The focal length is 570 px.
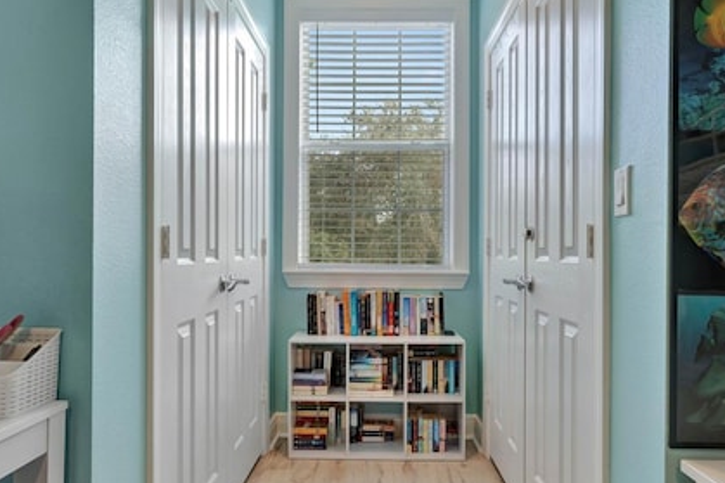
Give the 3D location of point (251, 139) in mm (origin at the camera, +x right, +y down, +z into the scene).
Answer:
(-512, -472, 2673)

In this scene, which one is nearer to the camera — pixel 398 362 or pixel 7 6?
pixel 7 6

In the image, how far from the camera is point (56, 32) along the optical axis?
1.20 meters

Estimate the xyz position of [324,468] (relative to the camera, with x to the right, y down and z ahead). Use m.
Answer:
(-0.18, 1.09, 2.75)

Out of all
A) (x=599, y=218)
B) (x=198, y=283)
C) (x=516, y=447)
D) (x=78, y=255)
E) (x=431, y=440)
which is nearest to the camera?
(x=78, y=255)

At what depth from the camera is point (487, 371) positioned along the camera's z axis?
9.74 feet

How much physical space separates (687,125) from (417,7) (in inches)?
94.7

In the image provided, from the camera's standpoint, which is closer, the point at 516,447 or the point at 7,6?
the point at 7,6

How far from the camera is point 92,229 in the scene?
1196 mm

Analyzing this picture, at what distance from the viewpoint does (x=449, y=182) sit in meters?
3.26

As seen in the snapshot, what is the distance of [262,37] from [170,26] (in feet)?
4.29

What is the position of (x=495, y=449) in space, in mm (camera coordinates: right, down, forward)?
(643, 1002, 2752)

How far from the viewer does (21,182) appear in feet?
3.93

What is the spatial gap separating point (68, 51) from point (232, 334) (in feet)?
4.40

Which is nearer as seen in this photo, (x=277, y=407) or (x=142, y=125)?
(x=142, y=125)

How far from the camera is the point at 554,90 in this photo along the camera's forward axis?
6.11 feet

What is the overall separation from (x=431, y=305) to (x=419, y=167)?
31.2 inches

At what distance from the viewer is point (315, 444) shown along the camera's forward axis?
2.92 metres

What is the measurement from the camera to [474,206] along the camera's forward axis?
127 inches

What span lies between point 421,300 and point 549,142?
1.37 metres

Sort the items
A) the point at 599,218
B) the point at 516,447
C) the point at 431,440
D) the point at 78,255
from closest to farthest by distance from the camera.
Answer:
the point at 78,255, the point at 599,218, the point at 516,447, the point at 431,440

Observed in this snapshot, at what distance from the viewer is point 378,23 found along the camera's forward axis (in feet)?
10.7

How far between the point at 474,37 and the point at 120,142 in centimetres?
240
